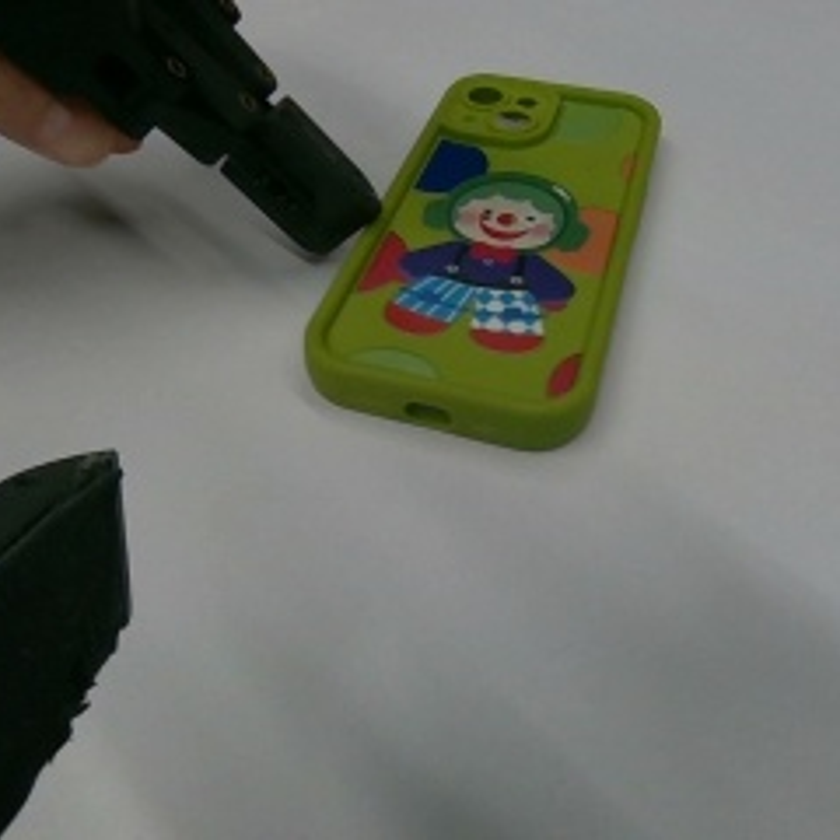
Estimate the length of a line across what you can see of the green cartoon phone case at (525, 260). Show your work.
Actual span ≈ 7.4 cm
Edge pixels: (377, 224), (621, 284)
Apparent span = sqrt((621 - 377)^2 + (284 - 224)^2) = 251 px
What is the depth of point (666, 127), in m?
0.273
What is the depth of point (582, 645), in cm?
15.5
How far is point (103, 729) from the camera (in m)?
0.149
